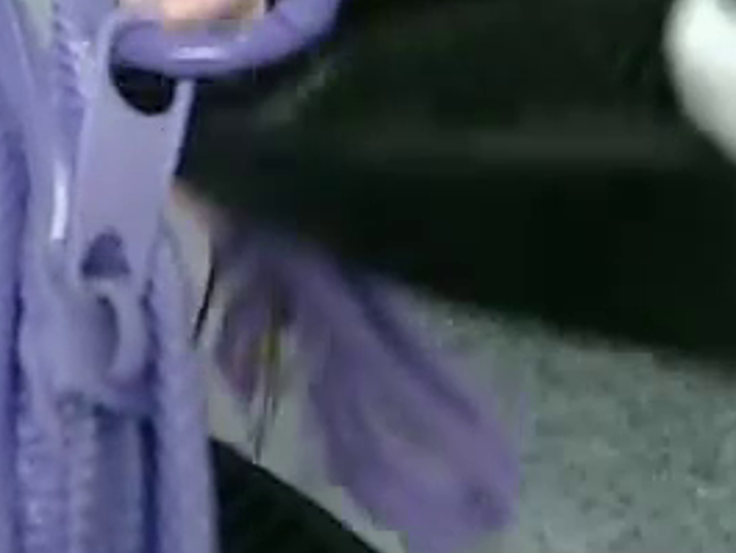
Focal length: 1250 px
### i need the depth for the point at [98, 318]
0.104 m

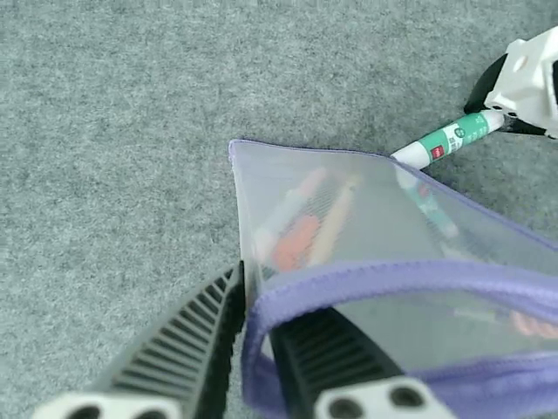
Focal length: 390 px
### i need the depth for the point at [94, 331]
0.273 m

